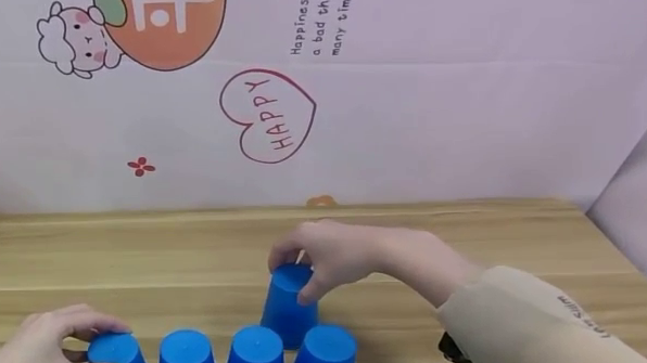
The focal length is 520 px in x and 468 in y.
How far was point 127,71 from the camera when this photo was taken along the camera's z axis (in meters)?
0.560

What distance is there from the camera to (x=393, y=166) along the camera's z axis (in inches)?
28.66

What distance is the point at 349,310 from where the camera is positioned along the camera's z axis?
0.541m

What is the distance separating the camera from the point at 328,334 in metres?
0.434

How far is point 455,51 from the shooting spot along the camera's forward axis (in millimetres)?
628

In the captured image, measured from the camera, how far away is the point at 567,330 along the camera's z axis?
323 millimetres

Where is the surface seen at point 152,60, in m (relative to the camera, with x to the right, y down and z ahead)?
(-0.183, -0.147, 0.560)

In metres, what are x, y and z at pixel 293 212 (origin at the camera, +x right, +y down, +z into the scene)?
(-0.041, 0.047, 0.732)

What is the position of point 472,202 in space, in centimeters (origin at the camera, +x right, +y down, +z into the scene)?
(20.0, 3.6, 79.1)

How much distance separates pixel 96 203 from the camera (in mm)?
666

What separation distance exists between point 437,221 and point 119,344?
0.478 metres

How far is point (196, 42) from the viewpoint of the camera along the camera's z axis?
0.560 meters

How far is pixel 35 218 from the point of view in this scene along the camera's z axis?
64.3cm
